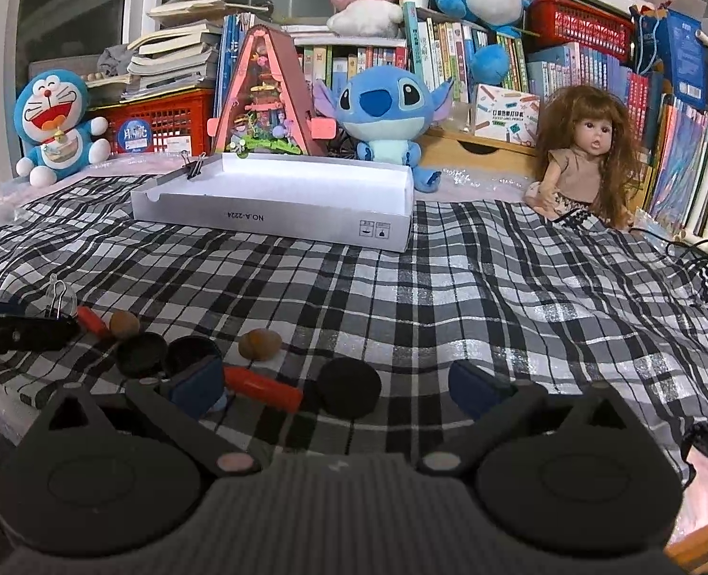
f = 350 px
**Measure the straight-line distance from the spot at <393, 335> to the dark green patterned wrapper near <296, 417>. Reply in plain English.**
This photo doesn't show any dark green patterned wrapper.

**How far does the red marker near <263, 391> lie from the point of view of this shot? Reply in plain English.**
About 166 mm.

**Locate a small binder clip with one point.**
<195, 167>

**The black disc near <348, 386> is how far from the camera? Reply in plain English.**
177 mm from the camera.

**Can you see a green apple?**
Nope.

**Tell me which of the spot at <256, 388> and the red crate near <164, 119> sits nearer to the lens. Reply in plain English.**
The spot at <256, 388> sits closer.

